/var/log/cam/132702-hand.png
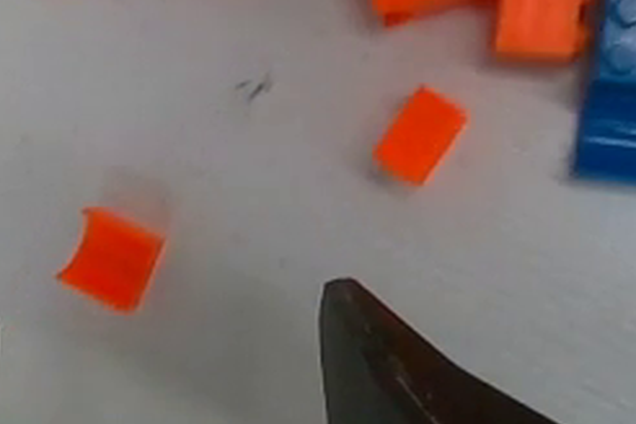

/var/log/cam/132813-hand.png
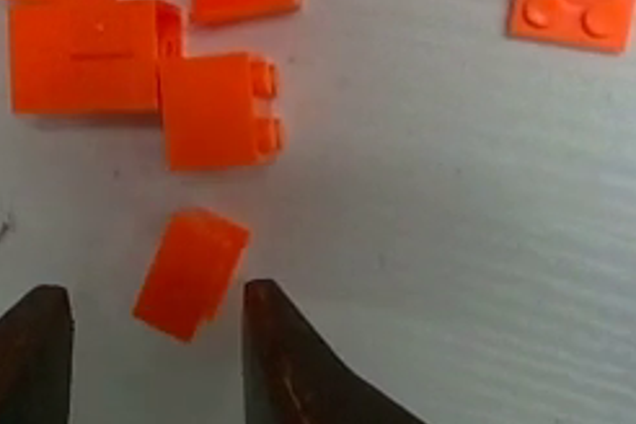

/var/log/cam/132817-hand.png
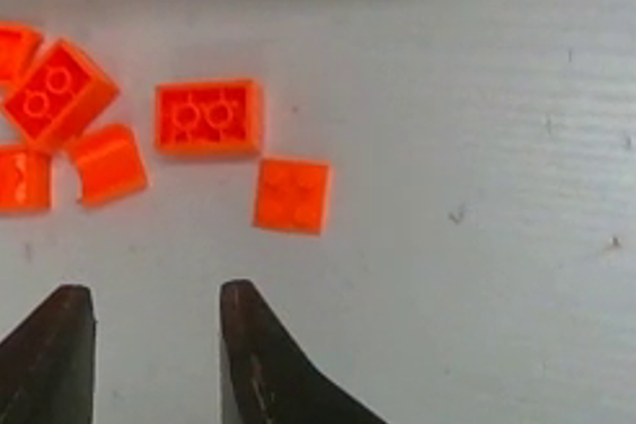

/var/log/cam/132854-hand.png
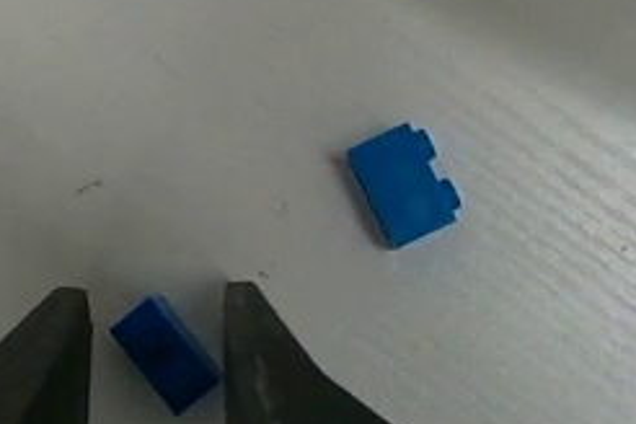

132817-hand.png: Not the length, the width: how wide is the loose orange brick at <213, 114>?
~17mm
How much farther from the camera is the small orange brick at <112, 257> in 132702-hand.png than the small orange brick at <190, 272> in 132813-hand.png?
60mm
